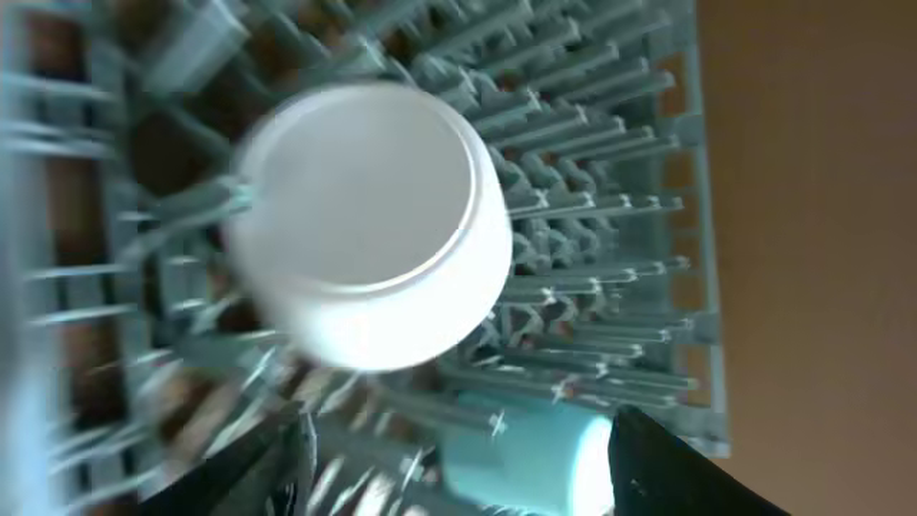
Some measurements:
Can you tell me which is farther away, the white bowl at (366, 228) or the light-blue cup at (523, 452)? Of the white bowl at (366, 228) and the light-blue cup at (523, 452), the one sitting further away is the light-blue cup.
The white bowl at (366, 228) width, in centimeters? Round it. The breadth of the white bowl at (366, 228) is about 10 centimeters.
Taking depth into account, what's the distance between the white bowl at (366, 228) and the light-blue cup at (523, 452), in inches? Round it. As the crow flies, the white bowl at (366, 228) to the light-blue cup at (523, 452) is 6 inches.
